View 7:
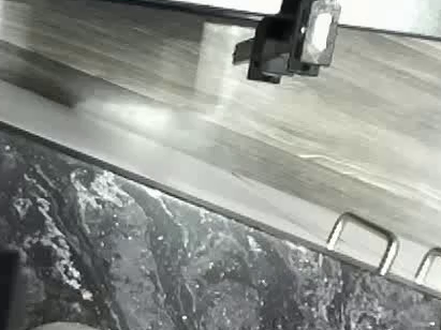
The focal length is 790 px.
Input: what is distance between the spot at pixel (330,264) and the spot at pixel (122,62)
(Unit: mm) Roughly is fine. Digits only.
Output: 169
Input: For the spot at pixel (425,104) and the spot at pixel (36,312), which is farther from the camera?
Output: spot at pixel (425,104)
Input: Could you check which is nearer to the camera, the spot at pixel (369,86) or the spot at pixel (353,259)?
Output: spot at pixel (353,259)
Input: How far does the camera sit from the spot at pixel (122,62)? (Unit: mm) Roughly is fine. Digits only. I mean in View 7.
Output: 475
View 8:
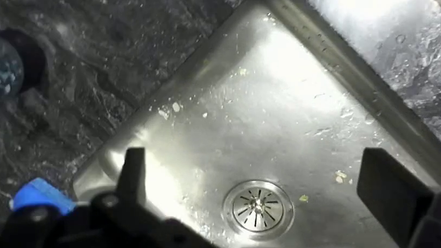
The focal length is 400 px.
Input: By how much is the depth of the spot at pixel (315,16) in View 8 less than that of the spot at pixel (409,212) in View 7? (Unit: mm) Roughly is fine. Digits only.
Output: 128
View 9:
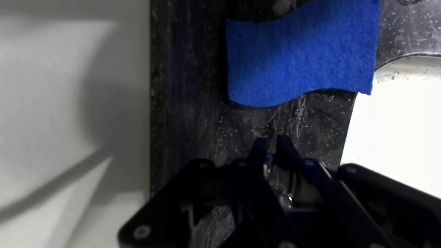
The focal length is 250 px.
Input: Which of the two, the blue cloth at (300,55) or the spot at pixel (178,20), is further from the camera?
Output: blue cloth at (300,55)
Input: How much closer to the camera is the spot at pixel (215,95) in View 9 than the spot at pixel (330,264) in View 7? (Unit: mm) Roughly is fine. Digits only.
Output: 231
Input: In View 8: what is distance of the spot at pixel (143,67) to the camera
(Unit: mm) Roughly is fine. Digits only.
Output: 459
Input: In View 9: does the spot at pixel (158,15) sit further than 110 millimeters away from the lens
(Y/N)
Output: Y
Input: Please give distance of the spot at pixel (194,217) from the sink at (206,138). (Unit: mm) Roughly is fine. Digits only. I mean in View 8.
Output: 103
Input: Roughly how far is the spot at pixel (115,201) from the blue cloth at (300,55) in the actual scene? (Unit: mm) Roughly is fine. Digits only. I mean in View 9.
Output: 162
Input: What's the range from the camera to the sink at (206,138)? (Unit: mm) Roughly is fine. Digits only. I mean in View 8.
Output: 457
